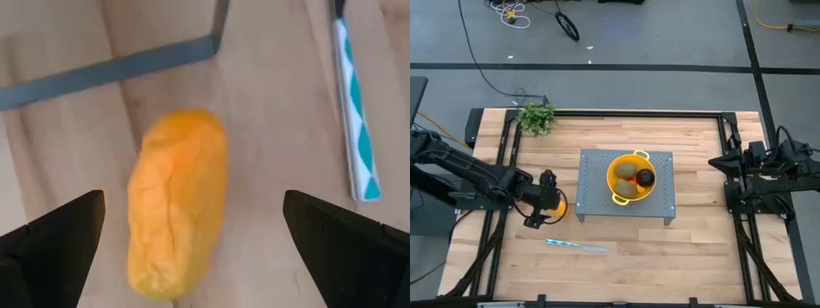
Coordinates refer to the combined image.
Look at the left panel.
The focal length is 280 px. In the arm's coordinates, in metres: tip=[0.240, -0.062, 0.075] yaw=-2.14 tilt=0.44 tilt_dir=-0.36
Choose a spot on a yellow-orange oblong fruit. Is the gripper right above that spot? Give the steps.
Yellow-orange oblong fruit: at (177, 201)
Spot straight below the gripper: (198, 199)
Gap right in the image ≈ -0.010 m
Gap up in the image ≈ -0.001 m
Image right, in the arm's axes = (cos(yaw), sin(yaw)) = (cos(-2.14), sin(-2.14)) = (-0.539, -0.842)
Image up, in the arm's axes = (-sin(yaw), cos(yaw)) = (0.842, -0.539)
Move = gap right · image right + gap up · image up = -0.010 · (-0.539, -0.842) + (-0.001) · (0.842, -0.539) = (0.005, 0.009) m
Target = tip + move = (0.240, -0.062) + (0.005, 0.009) = (0.245, -0.053) m
Length of the move = √(0.005² + 0.009²) = 0.010 m
Lined up (within 0.02 m)? 0.010 < 0.02, so yes
